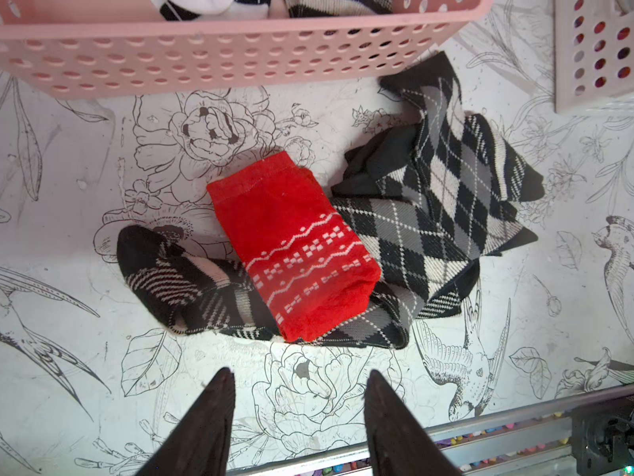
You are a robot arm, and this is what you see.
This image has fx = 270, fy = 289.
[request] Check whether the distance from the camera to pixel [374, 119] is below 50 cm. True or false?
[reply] true
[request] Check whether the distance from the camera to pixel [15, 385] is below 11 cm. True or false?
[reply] false
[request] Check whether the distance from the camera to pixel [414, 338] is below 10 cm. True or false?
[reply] false
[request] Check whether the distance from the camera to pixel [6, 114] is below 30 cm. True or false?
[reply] true
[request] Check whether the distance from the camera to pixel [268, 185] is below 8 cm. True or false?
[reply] false
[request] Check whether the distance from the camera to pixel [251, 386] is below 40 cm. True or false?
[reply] true
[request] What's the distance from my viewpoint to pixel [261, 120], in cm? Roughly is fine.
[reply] about 21 cm
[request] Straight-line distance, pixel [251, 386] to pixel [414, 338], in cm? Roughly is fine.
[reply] about 16 cm
